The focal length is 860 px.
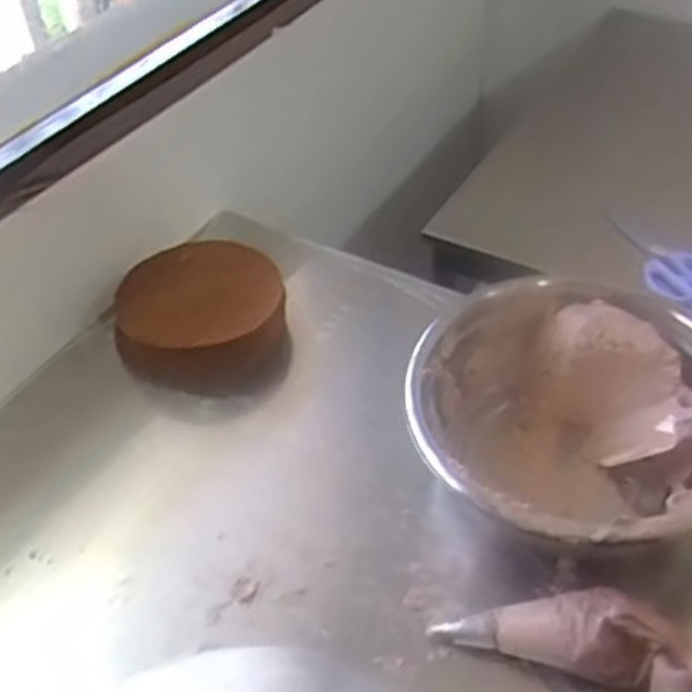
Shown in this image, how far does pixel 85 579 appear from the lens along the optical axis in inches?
27.77

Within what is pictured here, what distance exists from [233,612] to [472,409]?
0.898ft

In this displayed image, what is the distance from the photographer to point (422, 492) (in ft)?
2.44

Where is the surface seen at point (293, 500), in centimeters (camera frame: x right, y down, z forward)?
(-4.6, 13.4, 74.7)

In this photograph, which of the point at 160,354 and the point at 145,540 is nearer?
the point at 145,540

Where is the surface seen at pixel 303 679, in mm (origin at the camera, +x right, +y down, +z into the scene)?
(-24, 192, 499)

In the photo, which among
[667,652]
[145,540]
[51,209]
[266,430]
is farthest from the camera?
[51,209]

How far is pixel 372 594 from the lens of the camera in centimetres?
68.2

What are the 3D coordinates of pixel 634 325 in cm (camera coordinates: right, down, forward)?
(25.4, -1.8, 74.6)

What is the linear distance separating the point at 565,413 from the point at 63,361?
1.617ft

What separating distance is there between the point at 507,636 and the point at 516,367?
9.97 inches

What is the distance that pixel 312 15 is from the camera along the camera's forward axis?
1.36 meters

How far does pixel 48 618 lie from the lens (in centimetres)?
68.7

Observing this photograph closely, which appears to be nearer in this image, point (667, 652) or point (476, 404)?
point (667, 652)

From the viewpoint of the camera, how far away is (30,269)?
103.9 cm

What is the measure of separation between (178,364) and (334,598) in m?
0.28

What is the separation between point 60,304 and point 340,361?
1.346 ft

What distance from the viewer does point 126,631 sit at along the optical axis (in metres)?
0.67

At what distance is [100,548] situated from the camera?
72.2 cm

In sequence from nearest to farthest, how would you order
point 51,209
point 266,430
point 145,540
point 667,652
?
point 667,652, point 145,540, point 266,430, point 51,209

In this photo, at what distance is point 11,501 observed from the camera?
0.75 meters

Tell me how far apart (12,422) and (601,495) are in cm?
54.0

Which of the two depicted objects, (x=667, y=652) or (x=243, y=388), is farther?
(x=243, y=388)
